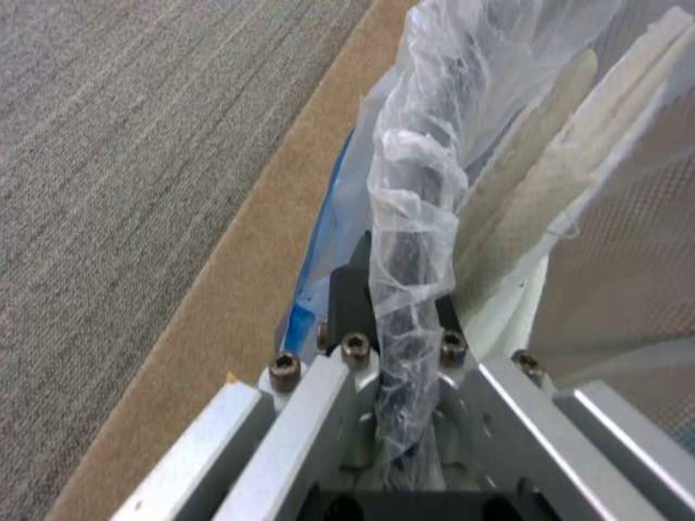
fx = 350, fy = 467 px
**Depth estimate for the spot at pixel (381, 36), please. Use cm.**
About 70.5 centimetres.

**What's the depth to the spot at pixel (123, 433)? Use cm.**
Approximately 35.6 centimetres.

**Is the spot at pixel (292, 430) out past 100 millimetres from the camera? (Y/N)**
N.

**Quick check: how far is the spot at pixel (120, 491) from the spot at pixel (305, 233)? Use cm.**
Roughly 29.8 centimetres in a straight line.

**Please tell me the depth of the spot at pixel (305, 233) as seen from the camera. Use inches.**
Close to 19.4 inches.

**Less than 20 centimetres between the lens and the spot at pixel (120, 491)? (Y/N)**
N.

